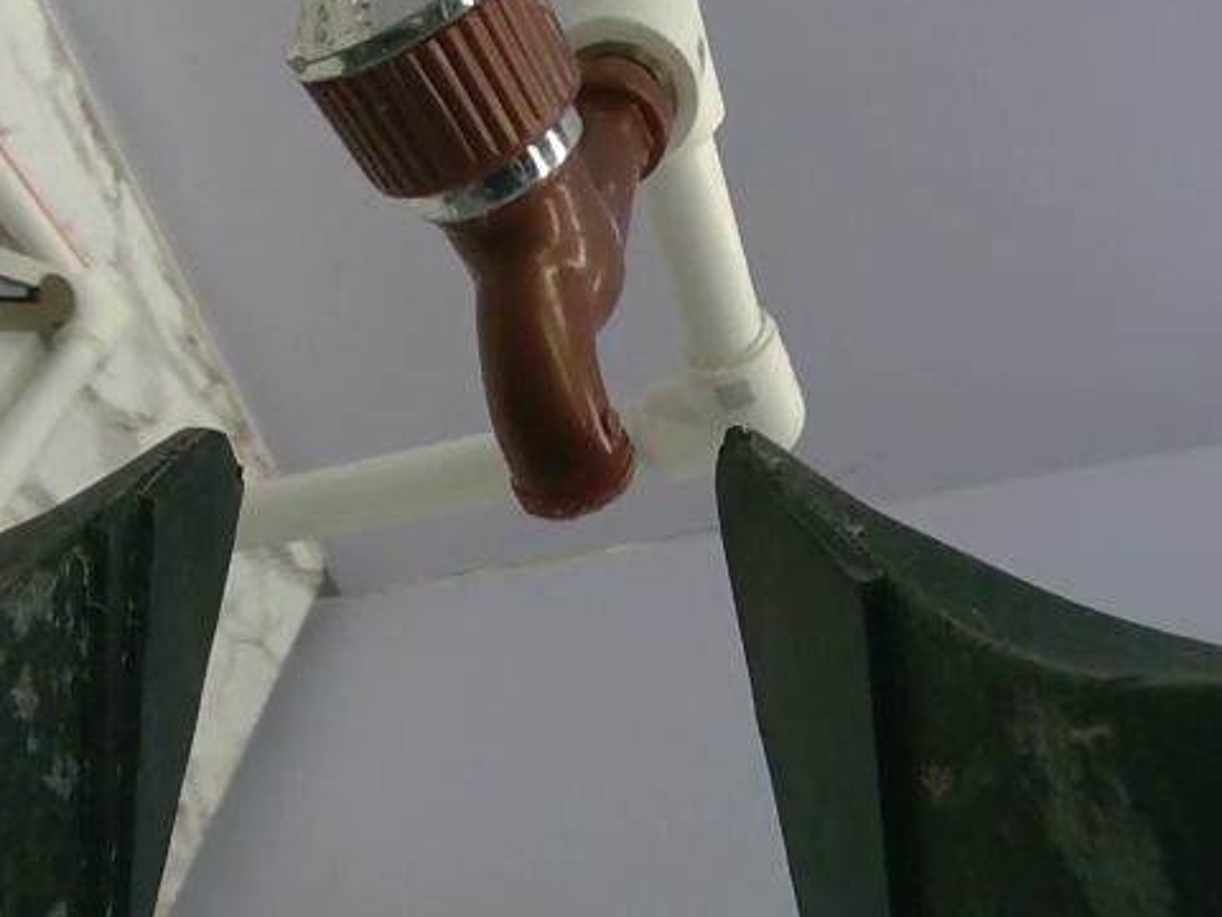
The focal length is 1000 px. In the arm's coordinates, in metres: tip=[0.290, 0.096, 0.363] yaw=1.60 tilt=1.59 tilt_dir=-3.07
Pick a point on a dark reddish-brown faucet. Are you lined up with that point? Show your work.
Dark reddish-brown faucet: at (518, 138)
Where the gripper would land if lowered straight down: (472, 448)
Error right in the picture ≈ -0.031 m (as if seen from straight overhead; perspective puts the point's pixel right of the landing spot)
Error up in the picture ≈ 0.026 m
Picture right, in the arm's axes = (cos(yaw), sin(yaw)) = (cos(1.60), sin(1.60)) = (-0.029, 1.000)
Picture up, in the arm's axes = (-sin(yaw), cos(yaw)) = (-1.000, -0.029)
Move = error right · picture right + error up · picture up = -0.031 · (-0.029, 1.000) + 0.026 · (-1.000, -0.029) = (-0.025, -0.032) m
Target = tip + move = (0.290, 0.096) + (-0.025, -0.032) = (0.265, 0.064) m
Length of the move = √((-0.025)² + (-0.032)²) = 0.041 m
Lined up (within 0.02 m)? 0.041 ≥ 0.02, so no
